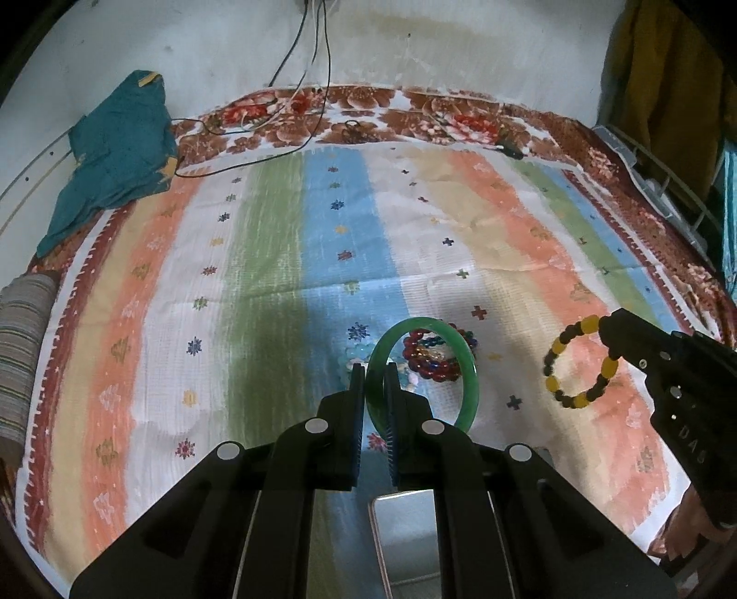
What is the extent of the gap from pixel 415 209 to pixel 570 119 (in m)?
0.962

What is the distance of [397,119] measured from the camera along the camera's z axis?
64.7 cm

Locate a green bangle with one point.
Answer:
(465,355)

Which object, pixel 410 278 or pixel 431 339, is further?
pixel 410 278

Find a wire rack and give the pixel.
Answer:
(663, 184)

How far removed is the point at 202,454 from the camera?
0.200 meters

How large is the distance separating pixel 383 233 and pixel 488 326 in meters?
0.192

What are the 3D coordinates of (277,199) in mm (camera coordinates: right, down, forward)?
(-158, -173, 429)

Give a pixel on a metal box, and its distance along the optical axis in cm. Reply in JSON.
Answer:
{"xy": [406, 534], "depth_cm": 17.5}

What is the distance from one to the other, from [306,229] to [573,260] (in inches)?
17.36

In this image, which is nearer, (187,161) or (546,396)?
(546,396)

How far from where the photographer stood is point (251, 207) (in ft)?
1.361

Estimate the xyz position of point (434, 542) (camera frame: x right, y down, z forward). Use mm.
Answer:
(51, 200, 171)

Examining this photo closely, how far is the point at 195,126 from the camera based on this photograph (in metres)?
0.589

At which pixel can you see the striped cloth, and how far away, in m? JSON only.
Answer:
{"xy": [258, 257], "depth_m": 0.353}

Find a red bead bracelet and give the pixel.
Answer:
(430,363)

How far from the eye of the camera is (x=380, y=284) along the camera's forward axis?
335mm

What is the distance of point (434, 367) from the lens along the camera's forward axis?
0.902 ft

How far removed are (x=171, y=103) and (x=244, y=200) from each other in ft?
2.161

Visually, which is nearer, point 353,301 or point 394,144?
point 353,301

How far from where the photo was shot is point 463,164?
0.548m

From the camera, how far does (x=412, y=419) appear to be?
83mm

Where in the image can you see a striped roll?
(23,346)
